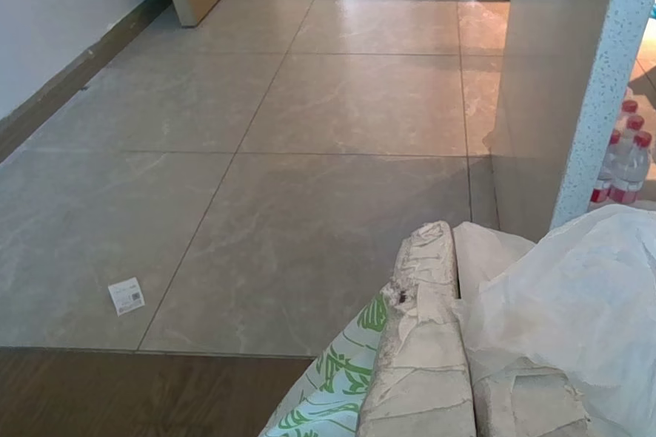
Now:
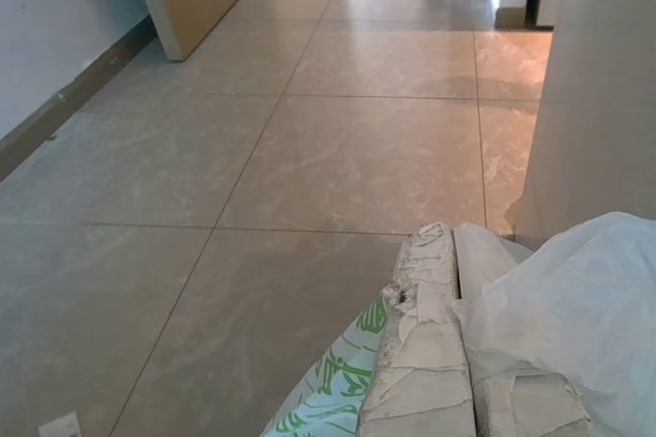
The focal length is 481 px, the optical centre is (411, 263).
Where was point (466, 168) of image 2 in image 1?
[449, 107]
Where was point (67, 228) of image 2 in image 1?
[108, 155]
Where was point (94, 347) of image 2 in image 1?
[144, 236]
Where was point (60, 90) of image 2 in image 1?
[89, 47]
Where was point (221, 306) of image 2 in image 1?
[246, 207]
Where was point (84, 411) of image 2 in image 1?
[142, 278]
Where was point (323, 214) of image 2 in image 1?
[329, 142]
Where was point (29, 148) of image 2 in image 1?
[66, 95]
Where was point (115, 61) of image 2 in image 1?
[134, 25]
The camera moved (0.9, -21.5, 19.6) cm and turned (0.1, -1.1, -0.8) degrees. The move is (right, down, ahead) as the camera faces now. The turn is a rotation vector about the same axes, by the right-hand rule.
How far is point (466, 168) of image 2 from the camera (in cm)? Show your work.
Match in image 1: (449, 107)
Lens distortion: small
With the camera's turn undone = (449, 107) rotated by (-0.1, 1.1, 0.8) degrees = (460, 108)
Shift in y = 108 − 168 = -60 px
Pixels from centre = 108 − 263 = -155 px
Depth = (focal length × move down − pixels from centre × move ahead) / shift = (481 × (-21.5) − (-155) × 19.6) / (-60) = (-10341.5 − (-3038)) / (-60) = -7303.5 / (-60) = 121.7 cm
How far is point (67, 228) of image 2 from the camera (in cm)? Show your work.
Match in image 1: (108, 155)
Lens distortion: small
With the camera's turn undone = (108, 155) rotated by (-0.1, 1.1, 0.8) degrees = (122, 153)
Shift in y = 153 − 228 = -75 px
Pixels from centre = 153 − 263 = -110 px
Depth = (focal length × move down − pixels from centre × move ahead) / shift = (481 × (-21.5) − (-110) × 19.6) / (-75) = (-10341.5 − (-2156)) / (-75) = -8185.5 / (-75) = 109.1 cm
